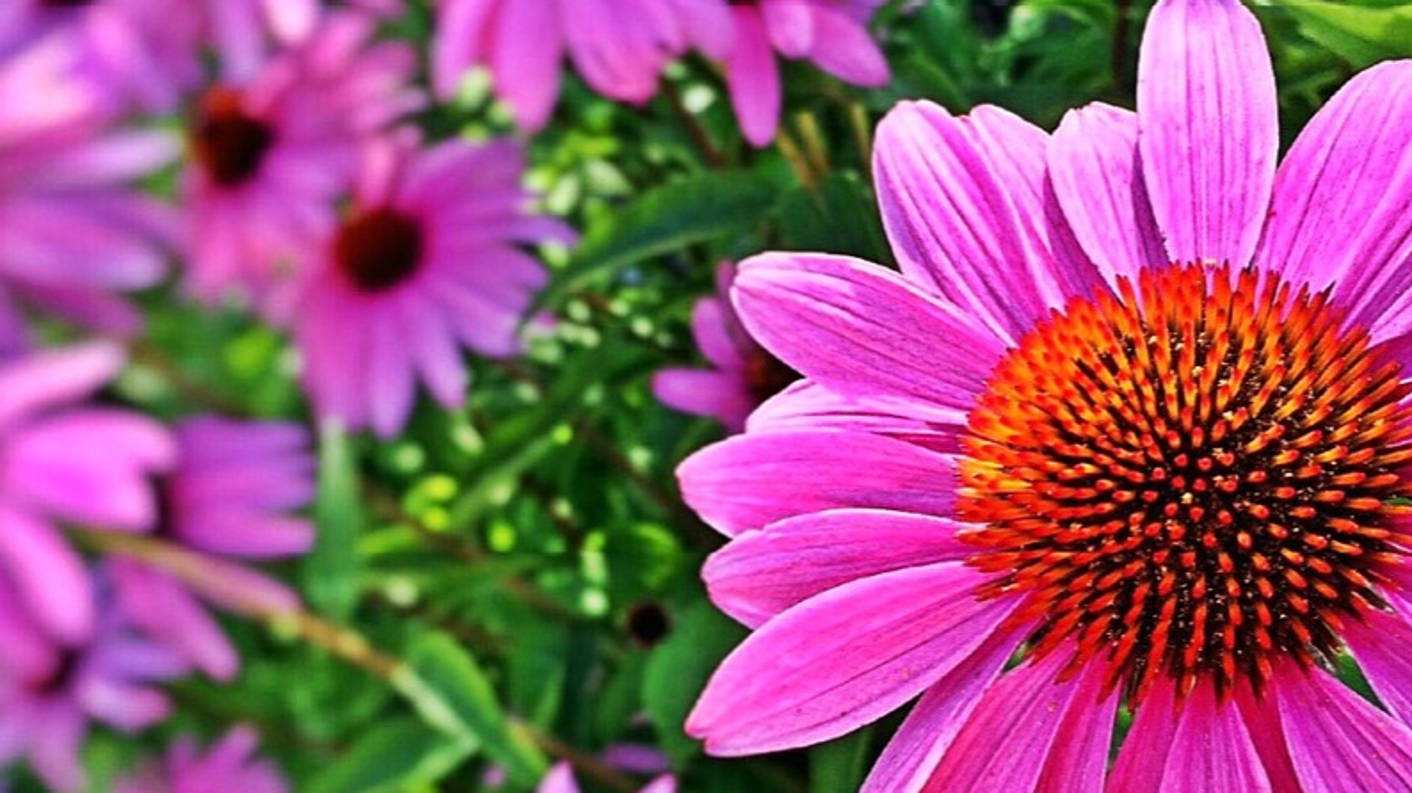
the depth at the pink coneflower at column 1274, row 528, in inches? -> 7.4 inches.
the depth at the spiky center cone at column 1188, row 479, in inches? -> 7.6 inches.
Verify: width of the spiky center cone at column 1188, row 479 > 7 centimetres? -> Nope.
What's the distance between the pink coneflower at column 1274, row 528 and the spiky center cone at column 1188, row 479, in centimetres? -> 0.9 centimetres.
